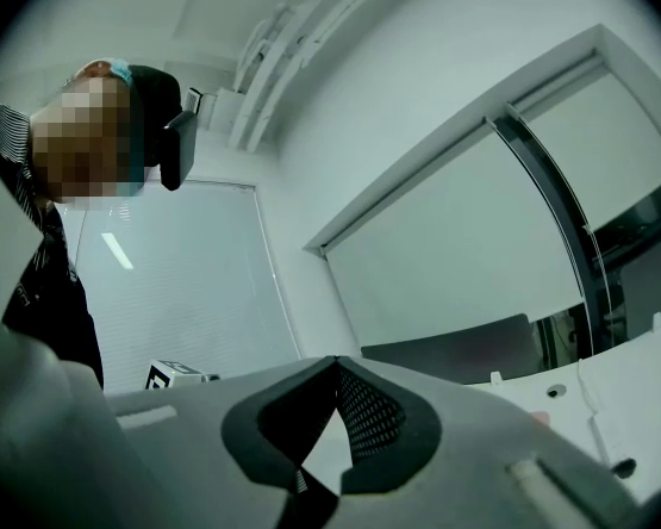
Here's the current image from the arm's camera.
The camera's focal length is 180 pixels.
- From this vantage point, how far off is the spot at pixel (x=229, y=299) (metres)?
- The camera sees the spot at pixel (x=229, y=299) at a depth of 0.935 metres.
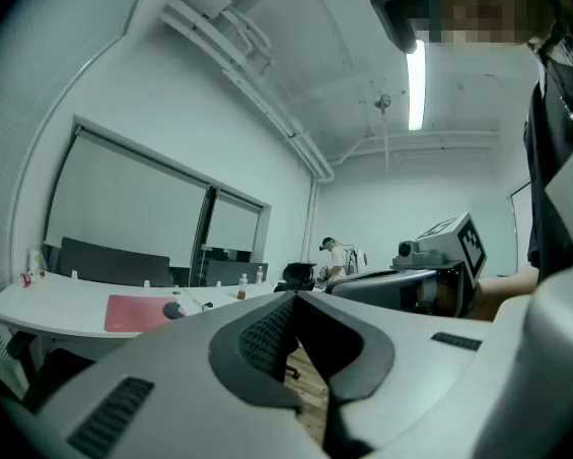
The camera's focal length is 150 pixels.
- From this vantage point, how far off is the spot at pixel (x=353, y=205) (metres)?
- The camera sees the spot at pixel (x=353, y=205) at a depth of 2.860 metres.
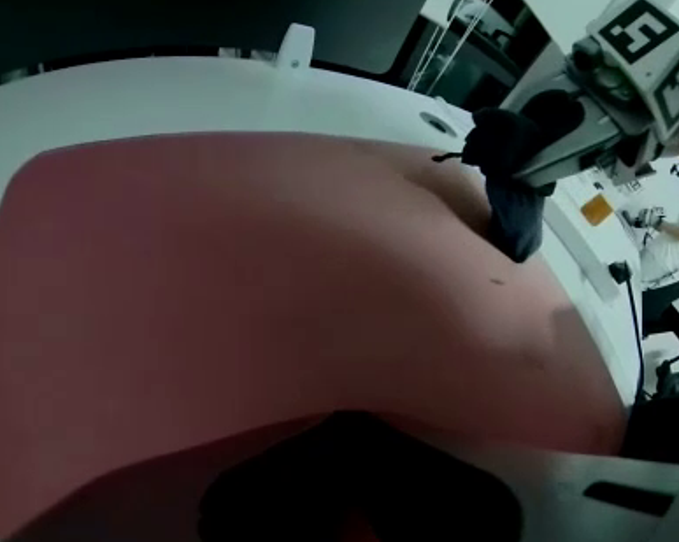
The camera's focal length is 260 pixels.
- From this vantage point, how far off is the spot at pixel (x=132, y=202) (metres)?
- The camera sees the spot at pixel (x=132, y=202) at a depth of 0.125 metres.
